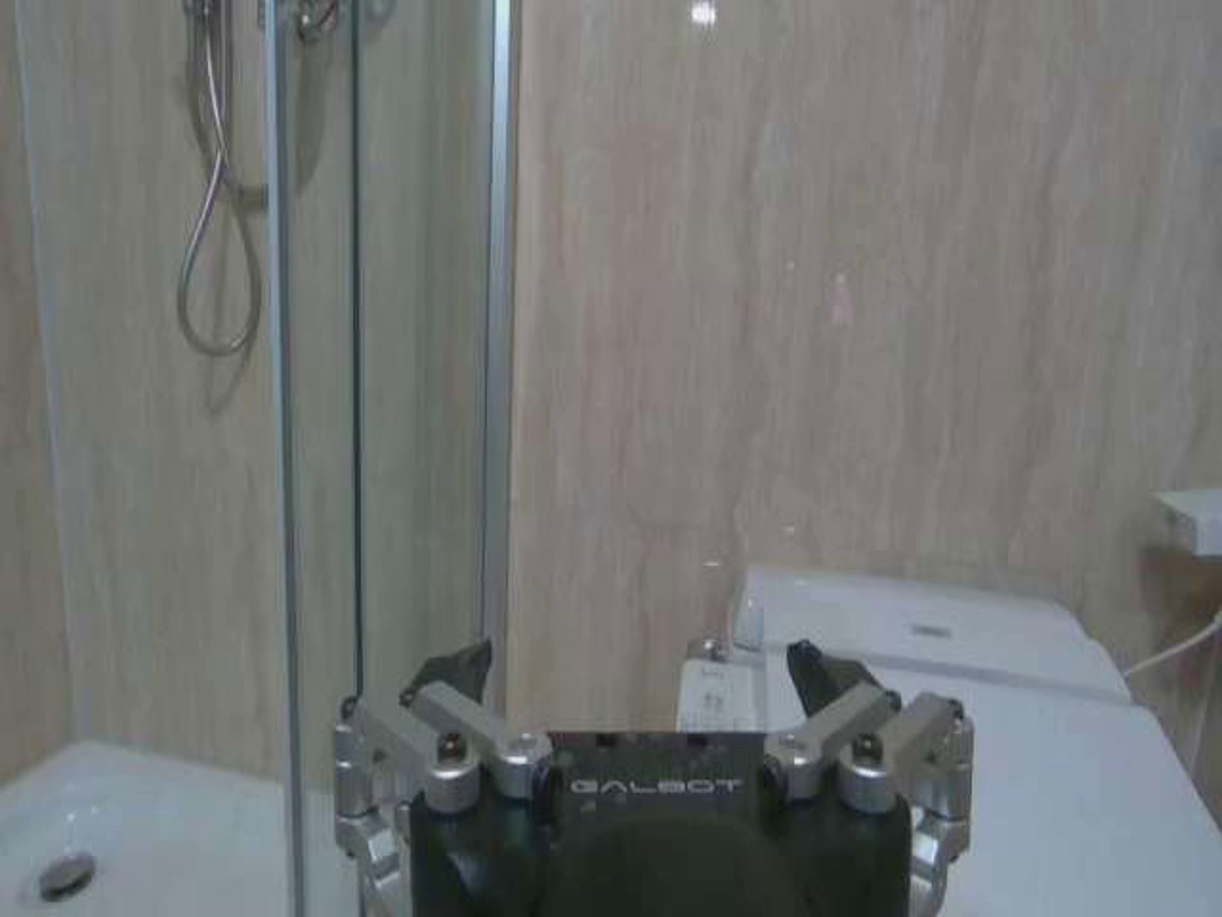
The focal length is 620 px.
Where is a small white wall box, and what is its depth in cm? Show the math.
Location: (1194, 511)
Edges: (1189, 491), (1189, 551)
Size in the image = 551 - 491 = 60 px
Physical size ≈ 7.5 cm
Distance = focal length × physical size / size in the image = 620 × 7.5 / 60 = 77.5 cm
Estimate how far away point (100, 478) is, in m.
1.11
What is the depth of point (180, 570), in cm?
110.5
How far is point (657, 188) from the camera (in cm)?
90.9
